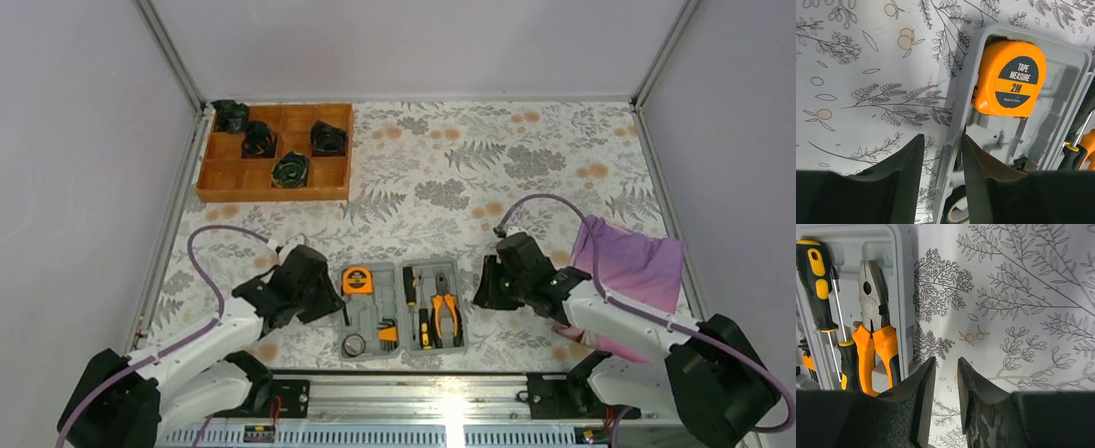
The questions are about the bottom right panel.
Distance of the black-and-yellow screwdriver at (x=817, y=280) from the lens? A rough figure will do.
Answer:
166 mm.
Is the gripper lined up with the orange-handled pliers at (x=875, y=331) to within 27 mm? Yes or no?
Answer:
No.
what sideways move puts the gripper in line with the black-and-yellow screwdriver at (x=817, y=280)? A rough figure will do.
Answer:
Left 119 mm.
